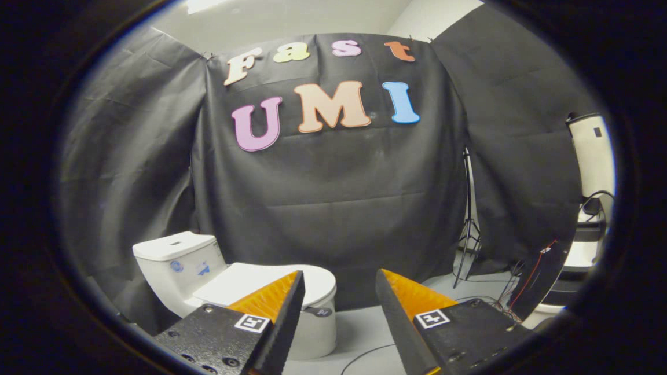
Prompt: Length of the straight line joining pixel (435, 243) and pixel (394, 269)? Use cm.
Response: roughly 29.4 cm

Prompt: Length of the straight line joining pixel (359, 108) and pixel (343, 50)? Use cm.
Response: roughly 46.4 cm

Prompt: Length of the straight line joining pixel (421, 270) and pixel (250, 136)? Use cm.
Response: roughly 123.1 cm

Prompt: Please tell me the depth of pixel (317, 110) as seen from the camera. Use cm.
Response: roughly 80.0 cm

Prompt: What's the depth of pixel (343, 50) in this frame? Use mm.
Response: roughly 761 mm

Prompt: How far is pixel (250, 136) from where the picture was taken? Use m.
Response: roughly 0.815 m

